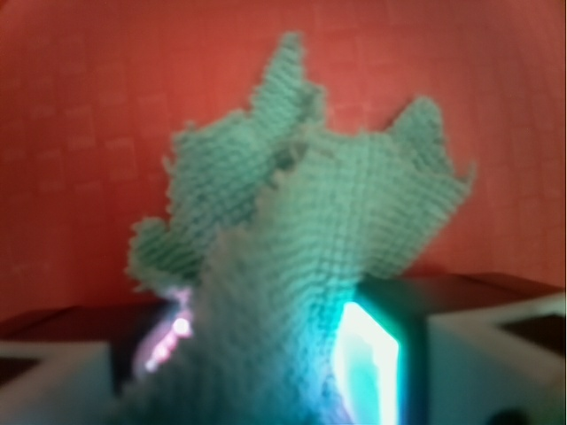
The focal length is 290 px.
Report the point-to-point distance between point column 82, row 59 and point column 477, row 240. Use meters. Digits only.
0.100
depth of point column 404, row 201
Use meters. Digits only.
0.063
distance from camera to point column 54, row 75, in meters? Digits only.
0.062
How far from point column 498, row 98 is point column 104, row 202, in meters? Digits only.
0.095
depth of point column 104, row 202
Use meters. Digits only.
0.063
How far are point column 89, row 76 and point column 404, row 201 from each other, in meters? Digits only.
0.075
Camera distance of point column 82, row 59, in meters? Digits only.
0.062
